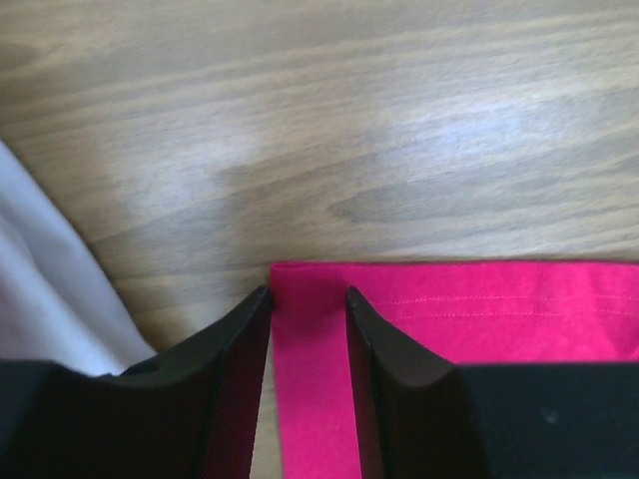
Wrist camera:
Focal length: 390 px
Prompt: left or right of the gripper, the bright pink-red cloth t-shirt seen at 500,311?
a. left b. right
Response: b. right

